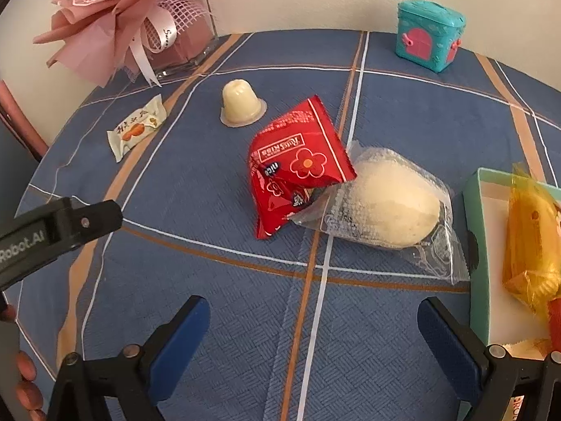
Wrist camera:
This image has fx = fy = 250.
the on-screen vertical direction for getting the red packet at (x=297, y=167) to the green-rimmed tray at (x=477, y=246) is down
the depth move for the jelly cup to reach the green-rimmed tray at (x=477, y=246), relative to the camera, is closer
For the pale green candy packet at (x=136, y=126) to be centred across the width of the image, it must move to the right.
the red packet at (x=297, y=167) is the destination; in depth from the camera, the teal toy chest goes closer
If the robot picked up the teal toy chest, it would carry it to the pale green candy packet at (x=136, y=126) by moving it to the left in the frame.
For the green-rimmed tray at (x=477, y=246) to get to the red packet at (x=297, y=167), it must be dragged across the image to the left.
